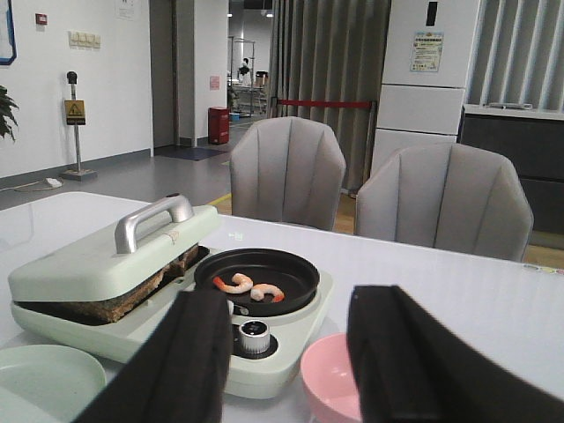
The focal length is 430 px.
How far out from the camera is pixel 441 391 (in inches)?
2.90

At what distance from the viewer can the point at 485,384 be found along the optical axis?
0.069 metres

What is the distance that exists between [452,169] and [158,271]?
1046mm

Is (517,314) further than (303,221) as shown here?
No

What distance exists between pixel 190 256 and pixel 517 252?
0.902 meters

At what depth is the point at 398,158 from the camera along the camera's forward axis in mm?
1350

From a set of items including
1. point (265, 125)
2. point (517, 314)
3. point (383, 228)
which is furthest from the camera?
point (265, 125)

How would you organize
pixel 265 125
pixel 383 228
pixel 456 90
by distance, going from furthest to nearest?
1. pixel 456 90
2. pixel 265 125
3. pixel 383 228

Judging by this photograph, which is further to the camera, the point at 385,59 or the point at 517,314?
the point at 385,59

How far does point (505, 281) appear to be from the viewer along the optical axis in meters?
0.777

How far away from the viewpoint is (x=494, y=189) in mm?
1227

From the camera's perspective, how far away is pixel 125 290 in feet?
1.514

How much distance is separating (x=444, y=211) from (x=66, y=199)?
1058 mm

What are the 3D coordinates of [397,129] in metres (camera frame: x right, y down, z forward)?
(0.859, -0.530, 3.186)

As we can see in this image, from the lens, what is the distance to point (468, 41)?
2853 millimetres

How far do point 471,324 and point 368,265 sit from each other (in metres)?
0.218

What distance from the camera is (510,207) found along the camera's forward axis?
3.839 feet

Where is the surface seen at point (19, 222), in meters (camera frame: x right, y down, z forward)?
(-0.551, 0.045, 0.928)

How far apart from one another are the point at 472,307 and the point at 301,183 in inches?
48.50

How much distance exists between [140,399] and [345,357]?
0.405 meters

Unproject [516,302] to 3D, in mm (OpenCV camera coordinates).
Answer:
(381, 163, 703)

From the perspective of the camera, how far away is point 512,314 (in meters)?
0.668

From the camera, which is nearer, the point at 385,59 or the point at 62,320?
the point at 62,320
